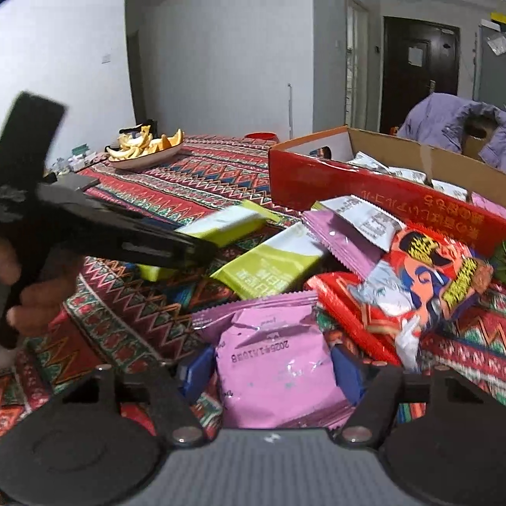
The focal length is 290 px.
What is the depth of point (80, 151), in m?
1.858
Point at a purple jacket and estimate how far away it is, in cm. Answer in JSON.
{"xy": [435, 122], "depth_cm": 82.2}
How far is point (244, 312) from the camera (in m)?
0.137
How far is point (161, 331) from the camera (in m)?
0.196
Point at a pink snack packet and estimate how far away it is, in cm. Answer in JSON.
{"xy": [273, 357], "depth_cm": 12.4}
